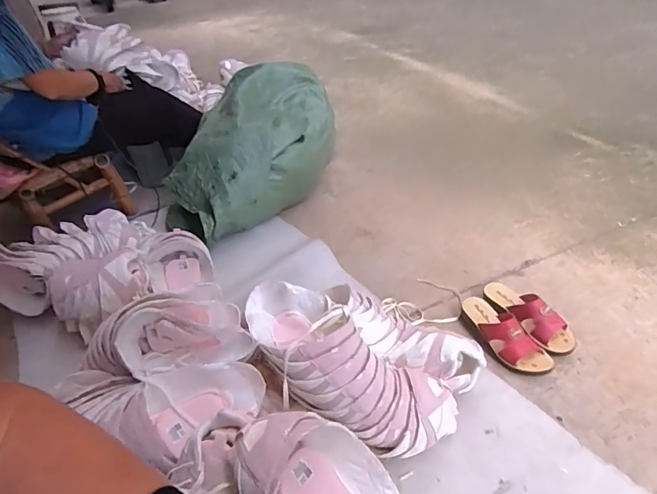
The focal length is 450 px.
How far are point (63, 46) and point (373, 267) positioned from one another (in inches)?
43.39

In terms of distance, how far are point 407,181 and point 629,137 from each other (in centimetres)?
89.2

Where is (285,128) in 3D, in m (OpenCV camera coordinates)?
(-0.124, -0.343, 1.288)

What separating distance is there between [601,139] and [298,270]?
129.0 cm

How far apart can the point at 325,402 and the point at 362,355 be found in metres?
0.097

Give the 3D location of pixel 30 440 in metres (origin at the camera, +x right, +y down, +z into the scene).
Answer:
(-0.176, 0.115, 0.264)

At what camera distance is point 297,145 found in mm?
1331

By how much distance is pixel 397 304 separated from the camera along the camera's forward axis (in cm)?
109.0

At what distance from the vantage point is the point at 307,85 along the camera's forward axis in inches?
60.14

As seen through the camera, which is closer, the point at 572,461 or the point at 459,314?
the point at 572,461

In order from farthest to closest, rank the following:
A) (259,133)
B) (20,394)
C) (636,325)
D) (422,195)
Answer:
1. (422,195)
2. (259,133)
3. (636,325)
4. (20,394)

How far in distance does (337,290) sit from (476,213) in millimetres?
653

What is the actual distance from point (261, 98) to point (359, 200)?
47.5 cm

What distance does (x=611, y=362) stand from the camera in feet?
3.059

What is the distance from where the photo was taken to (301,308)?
2.685 ft

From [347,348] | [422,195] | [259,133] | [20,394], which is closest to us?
[20,394]

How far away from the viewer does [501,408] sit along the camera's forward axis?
2.842 ft

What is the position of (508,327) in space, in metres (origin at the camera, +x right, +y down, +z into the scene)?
(0.372, 0.167, 0.922)

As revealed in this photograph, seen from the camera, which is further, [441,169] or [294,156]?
[441,169]

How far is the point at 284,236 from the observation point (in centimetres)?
134.8

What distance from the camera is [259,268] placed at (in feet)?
3.958

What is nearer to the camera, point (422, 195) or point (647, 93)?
point (422, 195)

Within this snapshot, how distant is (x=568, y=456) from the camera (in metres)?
0.787
